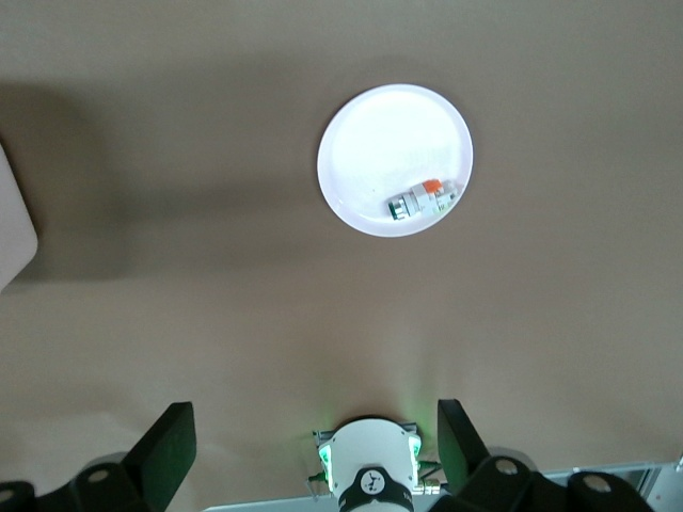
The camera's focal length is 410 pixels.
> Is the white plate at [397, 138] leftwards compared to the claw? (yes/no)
No
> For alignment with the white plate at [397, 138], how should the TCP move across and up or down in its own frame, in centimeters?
Right by 7.7 cm / up by 16.2 cm
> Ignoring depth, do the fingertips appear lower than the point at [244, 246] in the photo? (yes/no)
Yes
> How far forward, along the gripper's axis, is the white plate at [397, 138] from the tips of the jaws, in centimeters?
34.3 cm
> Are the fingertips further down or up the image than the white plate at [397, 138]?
Down
